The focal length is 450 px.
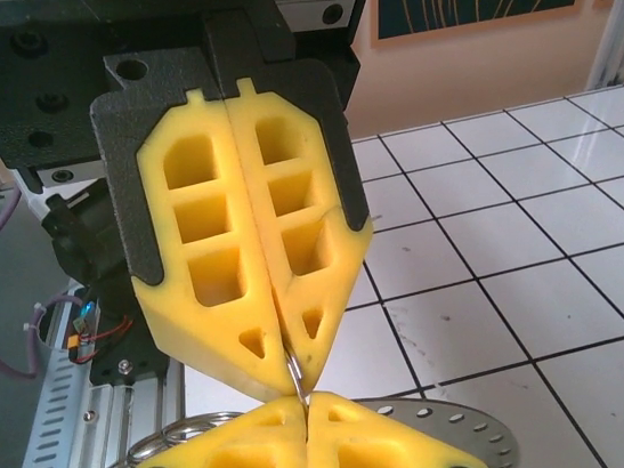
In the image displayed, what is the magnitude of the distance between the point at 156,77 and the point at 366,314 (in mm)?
369

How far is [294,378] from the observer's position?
90mm

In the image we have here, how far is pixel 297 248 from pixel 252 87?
0.120ft

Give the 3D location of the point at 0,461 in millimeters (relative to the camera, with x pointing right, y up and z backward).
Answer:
(-260, -190, -356)

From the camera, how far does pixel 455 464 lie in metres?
0.06

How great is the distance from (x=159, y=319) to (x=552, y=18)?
817 mm

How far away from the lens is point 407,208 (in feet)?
1.81

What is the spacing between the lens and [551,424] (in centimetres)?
34.3

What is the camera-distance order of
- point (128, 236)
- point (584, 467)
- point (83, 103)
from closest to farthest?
1. point (128, 236)
2. point (83, 103)
3. point (584, 467)

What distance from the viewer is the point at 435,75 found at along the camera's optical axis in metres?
0.72

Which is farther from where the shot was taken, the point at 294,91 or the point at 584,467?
the point at 584,467

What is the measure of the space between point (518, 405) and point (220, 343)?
1.130 ft

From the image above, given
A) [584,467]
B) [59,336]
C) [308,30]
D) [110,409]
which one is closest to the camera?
[308,30]

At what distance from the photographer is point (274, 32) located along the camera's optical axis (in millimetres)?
106

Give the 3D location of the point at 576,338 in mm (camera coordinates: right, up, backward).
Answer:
(232, -92, -397)

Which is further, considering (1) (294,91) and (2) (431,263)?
(2) (431,263)

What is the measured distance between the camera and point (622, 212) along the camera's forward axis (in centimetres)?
51.1

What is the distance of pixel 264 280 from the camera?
3.60 inches

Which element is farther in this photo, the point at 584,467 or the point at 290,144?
the point at 584,467

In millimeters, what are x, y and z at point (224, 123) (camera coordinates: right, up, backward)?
(-19, 23, -96)

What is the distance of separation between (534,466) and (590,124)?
0.52m

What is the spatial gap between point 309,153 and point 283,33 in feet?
0.10

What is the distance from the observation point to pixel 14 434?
374 millimetres
